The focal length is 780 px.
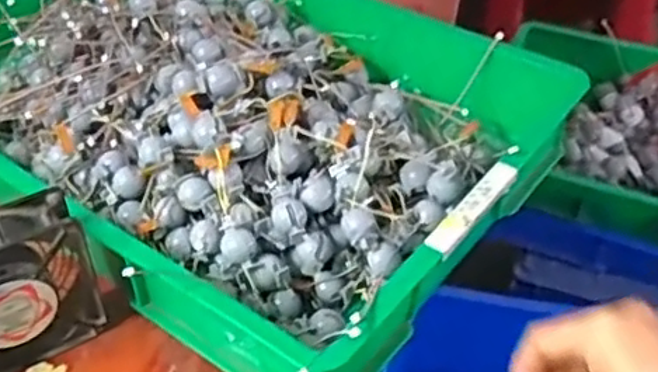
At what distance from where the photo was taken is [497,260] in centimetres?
120.4

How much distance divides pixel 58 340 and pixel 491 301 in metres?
0.780

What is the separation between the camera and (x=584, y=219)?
1138 millimetres

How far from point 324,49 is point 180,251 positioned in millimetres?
295

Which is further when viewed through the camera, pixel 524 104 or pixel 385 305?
pixel 524 104

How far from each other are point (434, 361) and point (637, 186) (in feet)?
1.261

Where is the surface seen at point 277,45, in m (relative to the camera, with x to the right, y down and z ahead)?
(-0.050, -0.132, 0.741)

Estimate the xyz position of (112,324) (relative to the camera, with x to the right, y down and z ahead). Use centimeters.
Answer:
(-16.2, 10.4, 57.0)

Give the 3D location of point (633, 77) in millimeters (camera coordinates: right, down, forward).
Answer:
(481, -172, 1333)

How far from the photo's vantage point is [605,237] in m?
1.150

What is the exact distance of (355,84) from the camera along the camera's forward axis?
2.439ft

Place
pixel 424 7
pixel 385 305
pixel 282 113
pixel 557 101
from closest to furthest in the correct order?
pixel 385 305
pixel 282 113
pixel 557 101
pixel 424 7

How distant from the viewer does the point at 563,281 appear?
3.931 feet

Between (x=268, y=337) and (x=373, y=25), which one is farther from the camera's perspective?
(x=373, y=25)

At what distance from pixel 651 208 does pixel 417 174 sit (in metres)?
0.595

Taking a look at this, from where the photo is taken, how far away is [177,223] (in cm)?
56.9

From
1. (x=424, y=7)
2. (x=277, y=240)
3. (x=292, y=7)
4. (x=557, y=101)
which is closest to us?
(x=277, y=240)

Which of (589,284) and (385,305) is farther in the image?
(589,284)

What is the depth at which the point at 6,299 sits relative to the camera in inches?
19.36

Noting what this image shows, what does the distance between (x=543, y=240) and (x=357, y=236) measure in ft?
2.279

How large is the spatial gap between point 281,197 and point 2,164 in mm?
229

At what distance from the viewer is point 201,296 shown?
49.2 cm

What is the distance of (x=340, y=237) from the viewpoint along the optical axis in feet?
1.884
